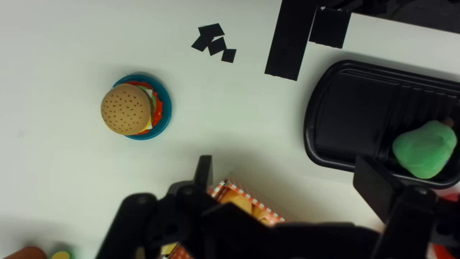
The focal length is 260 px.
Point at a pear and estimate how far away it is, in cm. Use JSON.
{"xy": [426, 149], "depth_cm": 35.6}
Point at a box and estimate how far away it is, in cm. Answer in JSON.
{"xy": [248, 196], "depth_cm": 33.1}
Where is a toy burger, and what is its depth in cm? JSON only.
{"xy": [128, 110], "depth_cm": 34.7}
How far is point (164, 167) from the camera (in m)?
0.434
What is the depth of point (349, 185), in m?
0.431
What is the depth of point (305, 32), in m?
0.387
